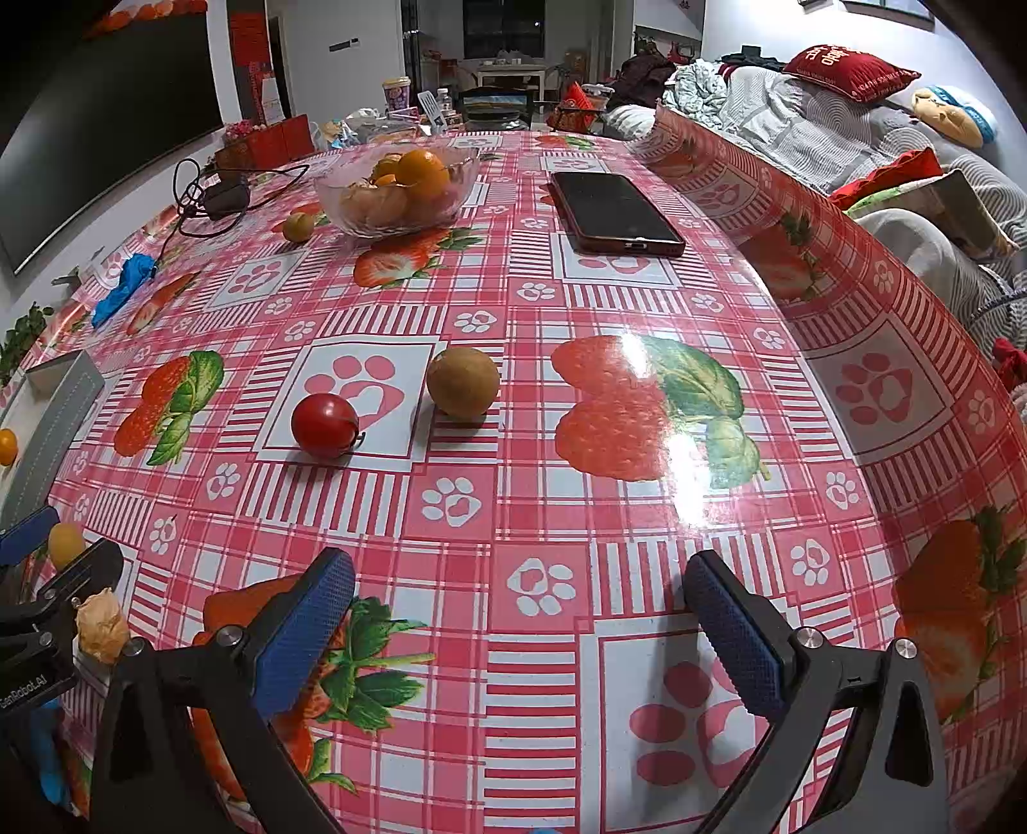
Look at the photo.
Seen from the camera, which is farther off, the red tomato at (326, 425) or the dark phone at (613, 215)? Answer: The dark phone.
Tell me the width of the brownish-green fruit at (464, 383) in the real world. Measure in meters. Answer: 0.026 m.
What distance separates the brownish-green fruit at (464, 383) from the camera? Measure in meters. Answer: 0.131 m.
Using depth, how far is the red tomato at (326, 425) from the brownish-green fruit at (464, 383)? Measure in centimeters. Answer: 4.9 cm.
